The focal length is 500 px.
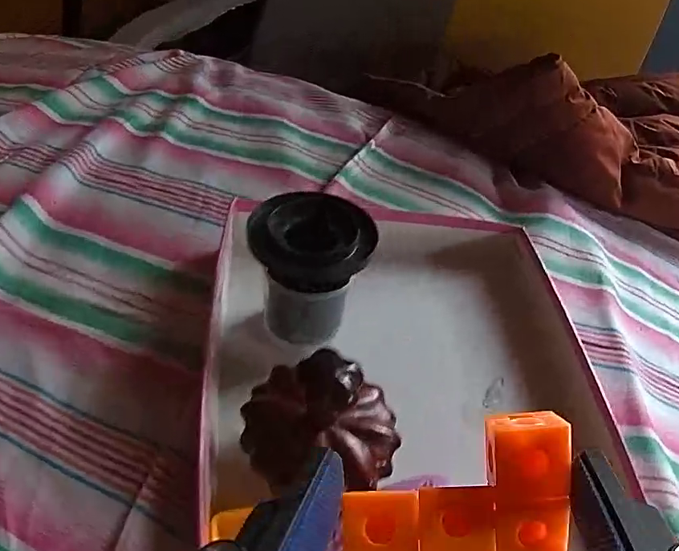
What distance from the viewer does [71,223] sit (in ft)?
0.972

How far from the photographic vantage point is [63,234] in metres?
0.288

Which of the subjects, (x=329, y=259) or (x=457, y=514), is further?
(x=329, y=259)

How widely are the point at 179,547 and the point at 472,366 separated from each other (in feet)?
0.570

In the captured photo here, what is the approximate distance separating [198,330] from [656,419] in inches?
10.83

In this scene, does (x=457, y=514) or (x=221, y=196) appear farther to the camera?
(x=221, y=196)

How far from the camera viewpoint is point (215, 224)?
0.310 metres

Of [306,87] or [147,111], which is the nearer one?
[147,111]

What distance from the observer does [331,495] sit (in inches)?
4.12

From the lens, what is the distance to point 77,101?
39.0 centimetres

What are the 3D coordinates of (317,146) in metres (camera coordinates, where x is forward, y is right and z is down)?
(0.388, -0.020, -0.103)

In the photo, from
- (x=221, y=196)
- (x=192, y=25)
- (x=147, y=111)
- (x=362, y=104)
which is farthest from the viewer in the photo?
(x=192, y=25)

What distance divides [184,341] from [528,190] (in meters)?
0.304

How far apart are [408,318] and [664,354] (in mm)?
195

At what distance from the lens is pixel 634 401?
0.805 ft

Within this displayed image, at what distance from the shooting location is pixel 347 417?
18.2 centimetres

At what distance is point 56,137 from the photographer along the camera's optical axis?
1.170ft

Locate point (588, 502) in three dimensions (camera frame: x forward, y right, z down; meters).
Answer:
(0.085, 0.050, 0.047)

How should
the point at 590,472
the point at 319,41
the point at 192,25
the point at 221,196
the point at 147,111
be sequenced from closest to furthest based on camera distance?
the point at 590,472 → the point at 221,196 → the point at 147,111 → the point at 192,25 → the point at 319,41

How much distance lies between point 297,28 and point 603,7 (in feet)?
1.951

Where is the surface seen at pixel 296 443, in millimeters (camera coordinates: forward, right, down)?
(174, -17, 60)

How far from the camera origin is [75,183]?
320mm

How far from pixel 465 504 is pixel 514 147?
367mm
